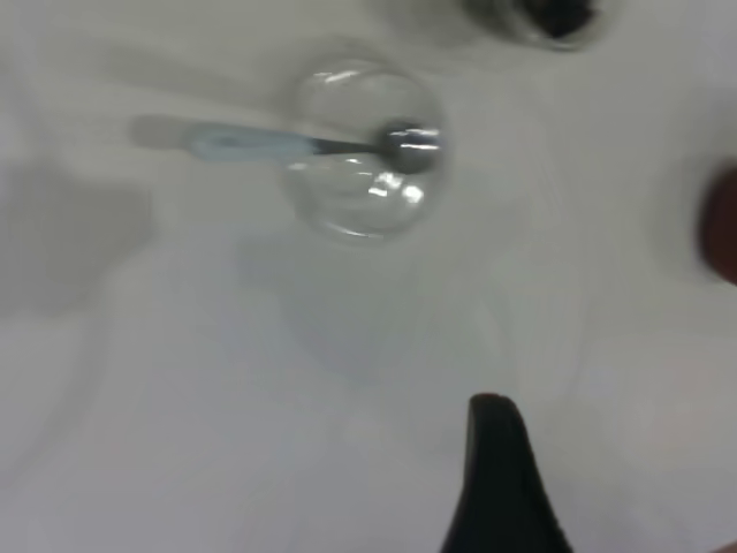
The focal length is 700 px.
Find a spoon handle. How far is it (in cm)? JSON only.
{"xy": [211, 141], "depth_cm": 30.6}
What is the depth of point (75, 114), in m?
0.275
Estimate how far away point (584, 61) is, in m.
0.424
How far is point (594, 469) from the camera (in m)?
0.488
